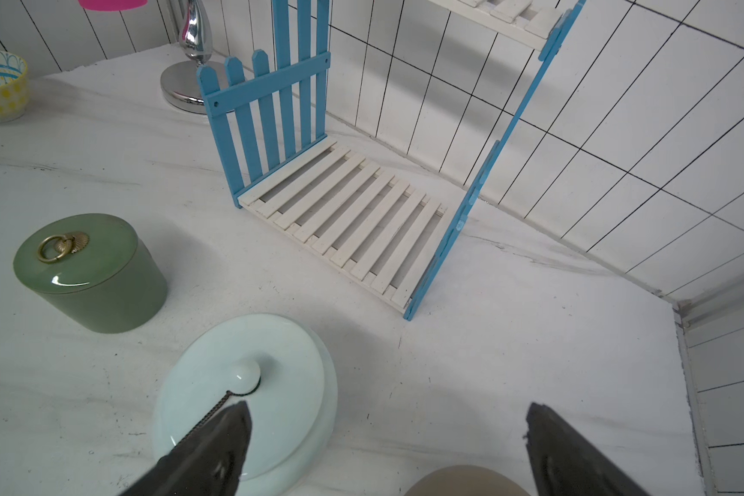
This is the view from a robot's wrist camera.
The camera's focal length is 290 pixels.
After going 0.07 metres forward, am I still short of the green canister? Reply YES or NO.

YES

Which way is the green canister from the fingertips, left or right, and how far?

0.256 metres to the left

